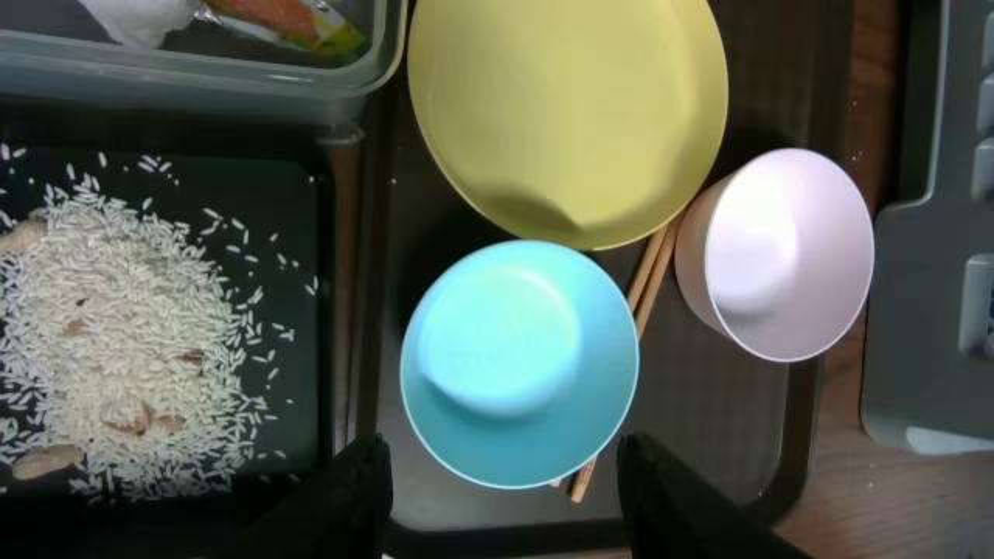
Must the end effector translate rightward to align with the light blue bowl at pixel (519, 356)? yep
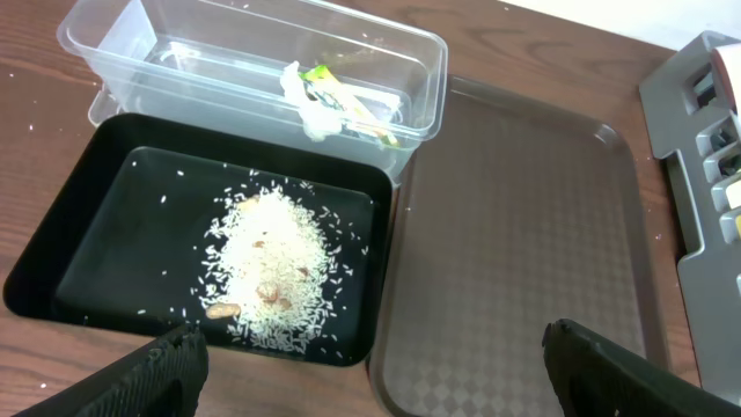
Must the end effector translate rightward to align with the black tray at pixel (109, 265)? nope
